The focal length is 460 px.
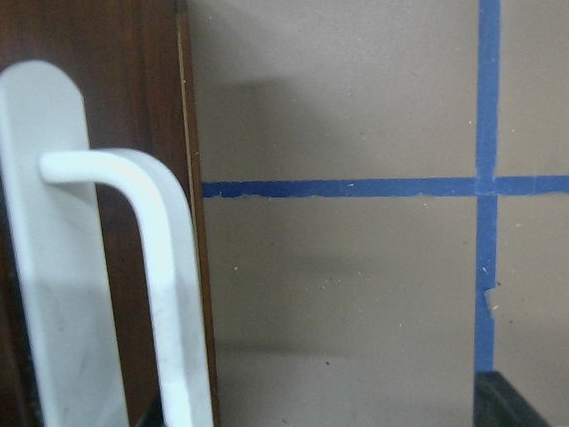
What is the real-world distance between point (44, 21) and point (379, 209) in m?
0.175

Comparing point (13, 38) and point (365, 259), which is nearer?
point (13, 38)

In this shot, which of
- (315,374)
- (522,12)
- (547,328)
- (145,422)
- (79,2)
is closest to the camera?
(145,422)

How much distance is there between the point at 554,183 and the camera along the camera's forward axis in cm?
22.4

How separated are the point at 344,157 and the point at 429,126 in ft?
0.155

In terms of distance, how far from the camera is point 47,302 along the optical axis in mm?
131

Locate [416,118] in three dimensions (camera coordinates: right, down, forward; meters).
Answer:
(0.069, -0.050, 0.238)

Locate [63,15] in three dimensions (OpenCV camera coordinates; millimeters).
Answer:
(-81, -73, 171)

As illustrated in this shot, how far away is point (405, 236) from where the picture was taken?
250 millimetres

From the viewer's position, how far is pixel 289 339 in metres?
0.281

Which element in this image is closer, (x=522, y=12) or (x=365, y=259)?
(x=522, y=12)

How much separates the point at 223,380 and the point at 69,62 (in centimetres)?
21.1

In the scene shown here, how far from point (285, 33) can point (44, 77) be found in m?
0.149

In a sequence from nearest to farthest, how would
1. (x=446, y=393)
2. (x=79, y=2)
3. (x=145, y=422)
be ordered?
(x=145, y=422), (x=79, y=2), (x=446, y=393)

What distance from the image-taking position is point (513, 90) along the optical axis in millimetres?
223

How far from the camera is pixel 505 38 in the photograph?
220 mm

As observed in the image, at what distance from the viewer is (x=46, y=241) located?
131 mm

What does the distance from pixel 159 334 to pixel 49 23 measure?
118 millimetres

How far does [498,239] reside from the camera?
0.776 ft

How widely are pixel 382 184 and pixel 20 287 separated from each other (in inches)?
6.99

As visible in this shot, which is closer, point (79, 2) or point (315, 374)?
point (79, 2)

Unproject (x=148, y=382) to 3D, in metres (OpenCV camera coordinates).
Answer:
(-0.059, 0.074, 0.203)

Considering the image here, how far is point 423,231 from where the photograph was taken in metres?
0.247
